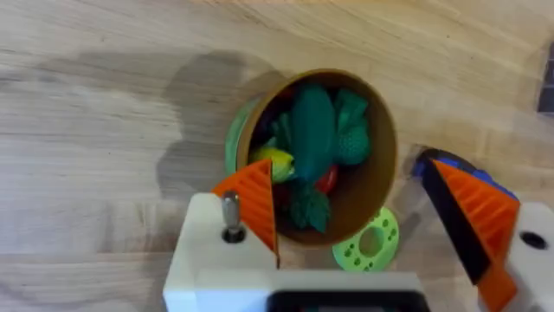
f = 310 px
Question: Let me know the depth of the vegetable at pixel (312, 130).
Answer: Roughly 232 millimeters.

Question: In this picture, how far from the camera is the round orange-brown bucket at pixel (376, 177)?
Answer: The round orange-brown bucket at pixel (376, 177) sits about 278 millimeters away.

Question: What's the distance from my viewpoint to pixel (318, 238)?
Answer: Roughly 253 millimeters.

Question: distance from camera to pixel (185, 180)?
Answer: Roughly 293 millimeters.

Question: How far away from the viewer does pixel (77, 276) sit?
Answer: Approximately 267 millimeters.

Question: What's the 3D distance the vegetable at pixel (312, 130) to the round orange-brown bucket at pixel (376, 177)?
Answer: Best guess: 85 millimeters.

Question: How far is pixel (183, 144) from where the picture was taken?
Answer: The camera is 289 millimeters from pixel (183, 144).

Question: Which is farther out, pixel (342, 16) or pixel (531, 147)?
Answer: Pixel (531, 147), it's more distant.

